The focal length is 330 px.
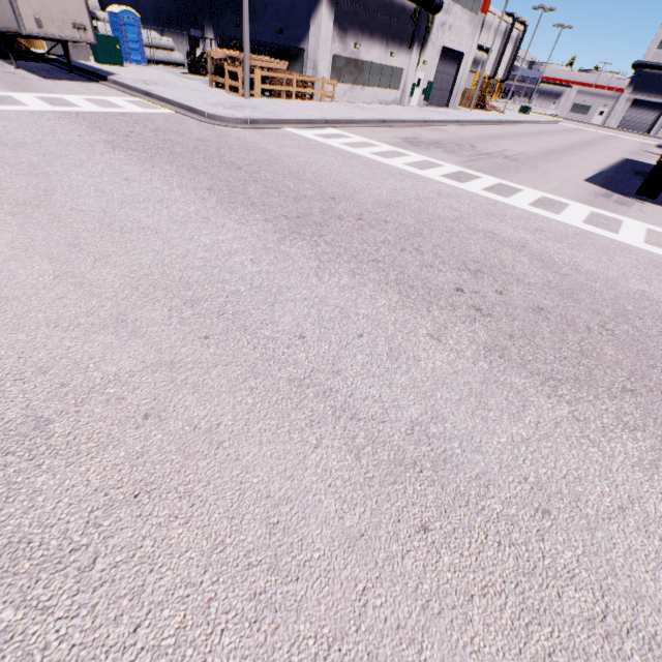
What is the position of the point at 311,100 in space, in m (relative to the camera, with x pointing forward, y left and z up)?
(20.00, 1.16, 13.91)

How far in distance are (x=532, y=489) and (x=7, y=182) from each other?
8444 mm

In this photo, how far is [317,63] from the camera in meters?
20.5

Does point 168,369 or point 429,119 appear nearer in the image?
point 168,369

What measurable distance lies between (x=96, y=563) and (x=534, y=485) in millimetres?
2996

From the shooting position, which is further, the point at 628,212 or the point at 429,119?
the point at 429,119

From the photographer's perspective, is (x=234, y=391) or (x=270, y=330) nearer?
(x=234, y=391)

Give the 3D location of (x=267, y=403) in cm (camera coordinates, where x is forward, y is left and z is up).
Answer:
(283, 54, -62)

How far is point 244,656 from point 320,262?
4.23m

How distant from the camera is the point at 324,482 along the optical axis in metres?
2.38

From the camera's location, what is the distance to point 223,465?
237 centimetres

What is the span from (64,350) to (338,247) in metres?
3.83

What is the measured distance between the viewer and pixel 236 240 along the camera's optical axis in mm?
5098

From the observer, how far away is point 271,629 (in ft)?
5.70

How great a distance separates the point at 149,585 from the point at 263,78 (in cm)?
2271

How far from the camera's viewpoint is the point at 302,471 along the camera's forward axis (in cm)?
242

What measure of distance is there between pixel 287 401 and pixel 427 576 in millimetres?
1570

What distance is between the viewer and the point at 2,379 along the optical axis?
2656 mm

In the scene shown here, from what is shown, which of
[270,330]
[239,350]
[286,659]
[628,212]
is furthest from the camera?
[628,212]

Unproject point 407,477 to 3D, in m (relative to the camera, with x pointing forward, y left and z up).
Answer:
(2.50, -0.57, -1.10)

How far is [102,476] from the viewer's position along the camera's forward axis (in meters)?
2.20

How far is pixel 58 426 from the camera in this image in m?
2.42

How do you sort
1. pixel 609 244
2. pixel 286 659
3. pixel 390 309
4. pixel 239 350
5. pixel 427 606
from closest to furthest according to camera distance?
pixel 286 659 < pixel 427 606 < pixel 239 350 < pixel 390 309 < pixel 609 244
